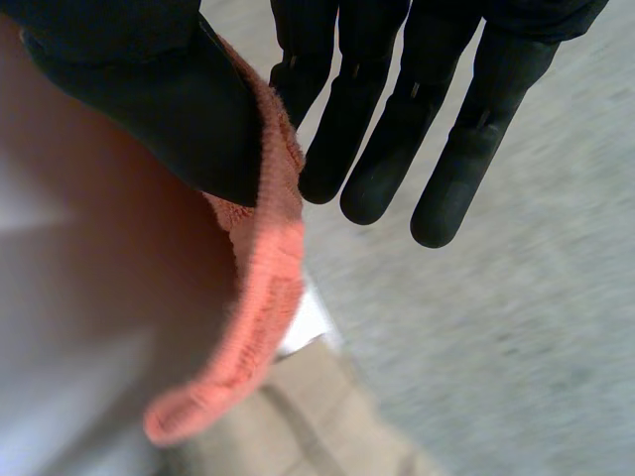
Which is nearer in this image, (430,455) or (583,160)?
(583,160)

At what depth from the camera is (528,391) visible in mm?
524

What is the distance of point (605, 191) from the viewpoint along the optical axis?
1.535ft

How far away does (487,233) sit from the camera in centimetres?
50.3

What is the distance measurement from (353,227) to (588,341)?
33.6 cm

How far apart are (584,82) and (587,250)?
7.92 inches

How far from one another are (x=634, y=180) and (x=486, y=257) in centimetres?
18.8

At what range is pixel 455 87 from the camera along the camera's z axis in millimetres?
483

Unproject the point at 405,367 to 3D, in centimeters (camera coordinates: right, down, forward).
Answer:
(12.9, 18.8, 55.4)

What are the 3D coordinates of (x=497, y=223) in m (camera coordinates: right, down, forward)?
(0.235, -0.014, 0.499)

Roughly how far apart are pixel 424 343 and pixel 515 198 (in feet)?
0.75

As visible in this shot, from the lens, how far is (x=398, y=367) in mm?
556

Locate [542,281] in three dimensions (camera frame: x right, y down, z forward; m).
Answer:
(0.293, 0.059, 0.498)

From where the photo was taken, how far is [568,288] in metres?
0.49

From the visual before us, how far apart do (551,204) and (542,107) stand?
119 millimetres

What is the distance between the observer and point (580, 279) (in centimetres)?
48.8

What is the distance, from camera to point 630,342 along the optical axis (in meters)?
0.49

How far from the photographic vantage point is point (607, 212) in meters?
0.47

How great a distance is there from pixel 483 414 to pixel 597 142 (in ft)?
1.26

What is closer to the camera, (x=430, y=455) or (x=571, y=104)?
(x=571, y=104)
